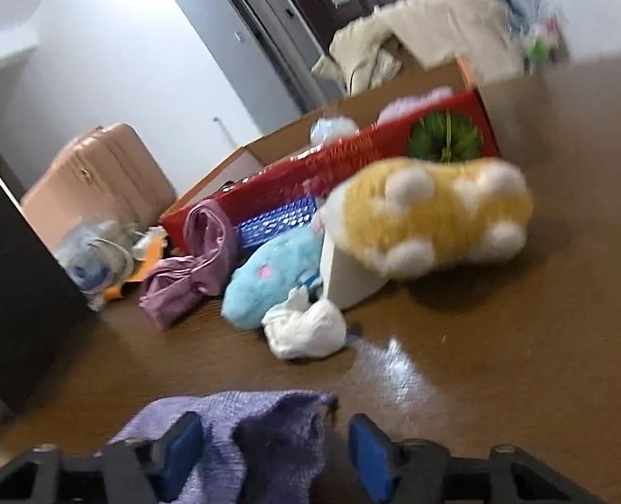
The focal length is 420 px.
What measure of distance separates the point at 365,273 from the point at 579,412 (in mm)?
141

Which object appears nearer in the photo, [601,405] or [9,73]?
[601,405]

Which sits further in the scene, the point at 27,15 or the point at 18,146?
the point at 18,146

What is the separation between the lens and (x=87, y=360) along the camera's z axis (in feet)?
1.336

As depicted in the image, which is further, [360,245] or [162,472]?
[360,245]

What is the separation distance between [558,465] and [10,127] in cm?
478.0

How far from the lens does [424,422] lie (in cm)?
15.3

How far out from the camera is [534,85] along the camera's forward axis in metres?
0.472

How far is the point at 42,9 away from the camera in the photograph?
2.589 meters

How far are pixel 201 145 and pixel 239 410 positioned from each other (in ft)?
10.380

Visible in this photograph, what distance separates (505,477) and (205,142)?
126.49 inches

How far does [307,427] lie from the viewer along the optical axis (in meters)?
0.128

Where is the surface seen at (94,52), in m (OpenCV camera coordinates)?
(-1.657, -1.689, 2.774)

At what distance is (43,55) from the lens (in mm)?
2860

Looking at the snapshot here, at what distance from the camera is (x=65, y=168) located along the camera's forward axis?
2.227 feet

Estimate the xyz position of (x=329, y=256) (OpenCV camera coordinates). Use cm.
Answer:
(1.1, 0.2, 23.7)

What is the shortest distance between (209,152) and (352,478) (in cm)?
316.9

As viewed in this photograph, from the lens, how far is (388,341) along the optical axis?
0.678 ft

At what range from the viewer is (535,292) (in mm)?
183

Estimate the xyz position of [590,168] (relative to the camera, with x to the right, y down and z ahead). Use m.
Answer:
(0.199, -0.068, 0.247)

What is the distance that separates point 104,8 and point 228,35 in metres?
1.002

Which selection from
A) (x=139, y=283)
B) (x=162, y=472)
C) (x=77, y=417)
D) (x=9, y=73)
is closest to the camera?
(x=162, y=472)

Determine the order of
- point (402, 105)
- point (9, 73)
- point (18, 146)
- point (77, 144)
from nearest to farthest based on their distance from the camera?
point (402, 105) < point (77, 144) < point (9, 73) < point (18, 146)
